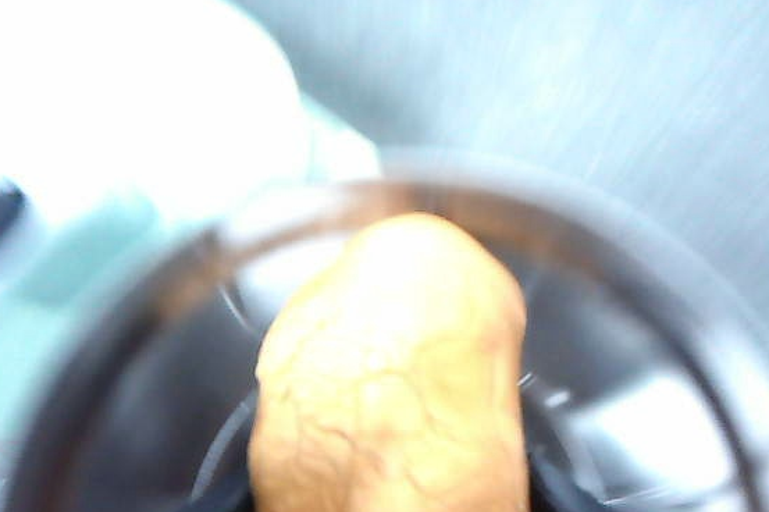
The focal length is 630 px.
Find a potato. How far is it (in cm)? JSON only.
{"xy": [388, 457], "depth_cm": 8.9}
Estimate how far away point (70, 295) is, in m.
0.159
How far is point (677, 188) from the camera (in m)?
0.269
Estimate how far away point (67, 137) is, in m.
0.153
